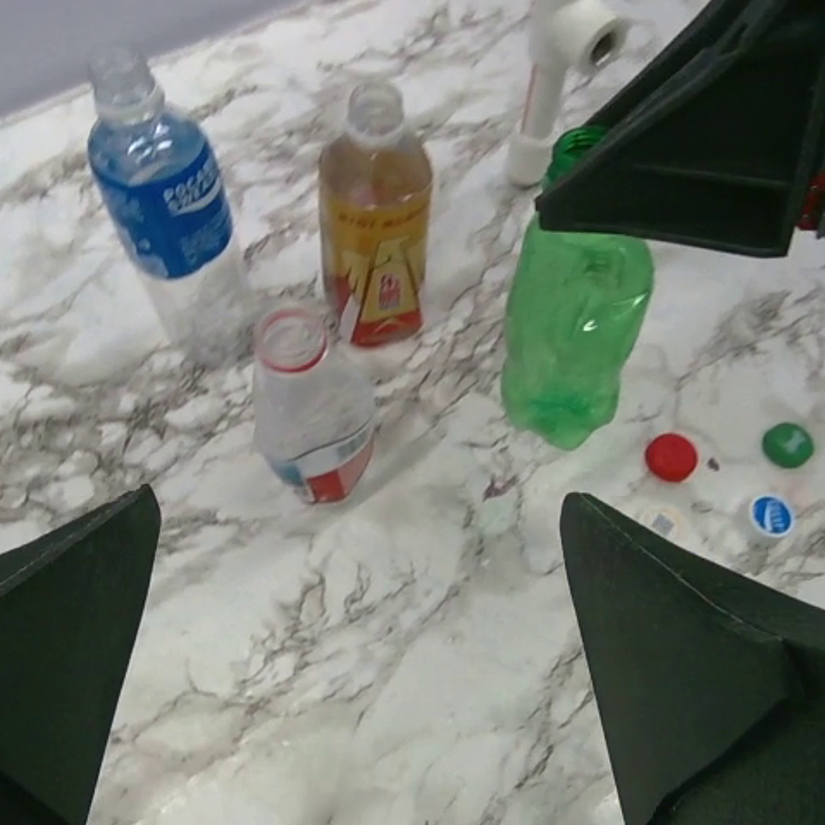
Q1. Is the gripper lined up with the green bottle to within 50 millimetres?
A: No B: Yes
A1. A

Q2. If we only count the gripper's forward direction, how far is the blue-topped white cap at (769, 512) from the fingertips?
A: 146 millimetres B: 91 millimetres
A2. A

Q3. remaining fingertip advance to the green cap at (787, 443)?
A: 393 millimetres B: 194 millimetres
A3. B

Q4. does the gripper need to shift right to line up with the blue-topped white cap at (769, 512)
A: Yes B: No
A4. A

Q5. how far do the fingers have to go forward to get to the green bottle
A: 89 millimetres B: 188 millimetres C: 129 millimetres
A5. C

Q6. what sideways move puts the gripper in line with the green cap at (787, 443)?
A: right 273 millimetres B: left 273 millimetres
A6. A

